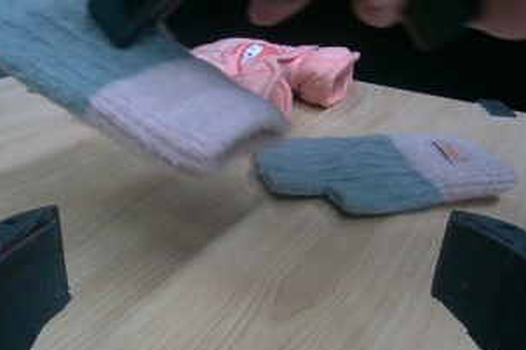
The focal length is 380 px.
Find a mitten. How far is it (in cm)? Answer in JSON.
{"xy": [382, 175], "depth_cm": 25.0}
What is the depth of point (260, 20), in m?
0.17
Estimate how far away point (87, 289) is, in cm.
17.8
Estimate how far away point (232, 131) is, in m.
0.15
